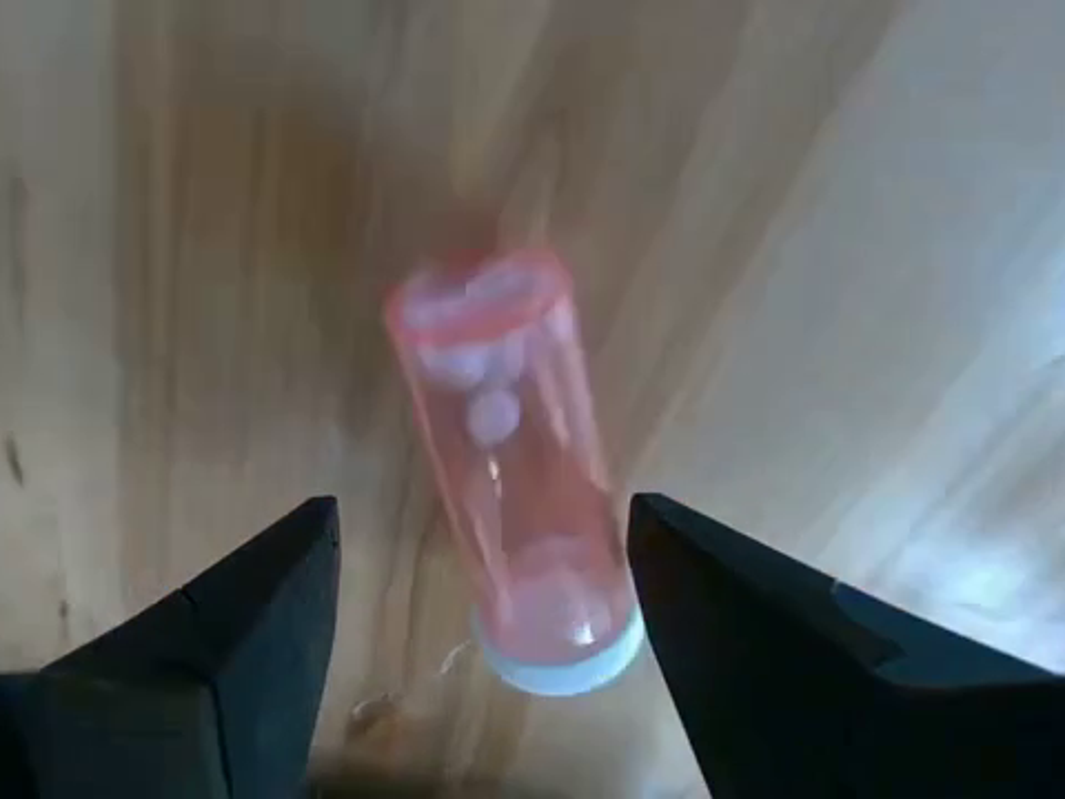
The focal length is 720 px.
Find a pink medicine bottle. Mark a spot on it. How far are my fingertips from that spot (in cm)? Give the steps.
Where the fingertips would meet: pixel (496, 522), depth ~ 10.9 cm
Pink medicine bottle: pixel (484, 331), depth ~ 9.7 cm
Forward = object depth - fingertip depth = 9.7 - 10.9 = -1.2 cm
Right of the fingertips ~ -0.3 cm
Down from the fingertips ~ -2.8 cm
Straight-line distance = sqrt(forward**2 + right**2 + down**2) = sqrt((-1.2)**2 + (-0.3)**2 + (-2.8)**2) = 3.1 cm
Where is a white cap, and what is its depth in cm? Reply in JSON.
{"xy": [569, 678], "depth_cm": 11.7}
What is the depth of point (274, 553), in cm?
8.3
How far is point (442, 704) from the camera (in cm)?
16.0
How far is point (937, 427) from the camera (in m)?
0.111
